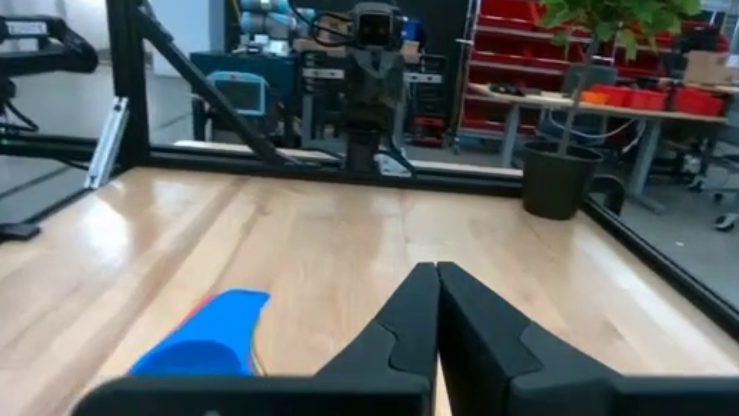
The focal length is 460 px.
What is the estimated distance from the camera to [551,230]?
0.630 metres

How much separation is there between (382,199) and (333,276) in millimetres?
242

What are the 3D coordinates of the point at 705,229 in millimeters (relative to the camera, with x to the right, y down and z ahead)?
(2271, 145, 3024)

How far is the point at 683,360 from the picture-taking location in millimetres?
381

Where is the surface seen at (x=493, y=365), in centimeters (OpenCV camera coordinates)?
(1.7, 2.1, 6.3)

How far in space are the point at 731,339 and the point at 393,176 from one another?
1.558 feet

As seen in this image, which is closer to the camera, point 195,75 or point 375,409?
point 375,409

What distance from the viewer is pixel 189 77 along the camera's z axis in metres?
0.690

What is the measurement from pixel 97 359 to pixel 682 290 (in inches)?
21.81

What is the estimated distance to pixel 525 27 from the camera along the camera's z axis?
4068 mm

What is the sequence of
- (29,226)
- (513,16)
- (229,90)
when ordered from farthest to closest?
(513,16), (229,90), (29,226)

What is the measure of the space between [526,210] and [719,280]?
2308mm

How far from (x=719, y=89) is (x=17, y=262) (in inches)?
157.23

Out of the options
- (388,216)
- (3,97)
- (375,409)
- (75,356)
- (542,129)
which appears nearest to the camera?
(375,409)

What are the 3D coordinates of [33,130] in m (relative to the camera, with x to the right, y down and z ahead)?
(-0.548, -0.126, 0.773)

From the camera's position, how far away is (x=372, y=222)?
60.5cm

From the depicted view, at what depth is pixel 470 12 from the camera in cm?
415.5

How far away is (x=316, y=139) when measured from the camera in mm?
3080

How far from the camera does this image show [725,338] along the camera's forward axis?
1.360 ft

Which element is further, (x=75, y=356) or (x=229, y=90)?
(x=229, y=90)

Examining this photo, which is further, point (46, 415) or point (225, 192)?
point (225, 192)

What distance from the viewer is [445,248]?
0.553 metres

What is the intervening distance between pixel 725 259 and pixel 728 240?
0.359 metres
